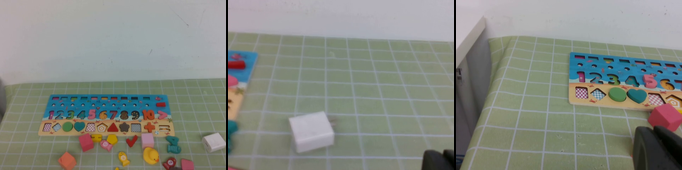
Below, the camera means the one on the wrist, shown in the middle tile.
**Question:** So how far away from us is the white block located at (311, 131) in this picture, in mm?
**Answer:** 293 millimeters from the camera.

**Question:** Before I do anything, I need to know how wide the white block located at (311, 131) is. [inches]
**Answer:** Close to 1.8 inches.

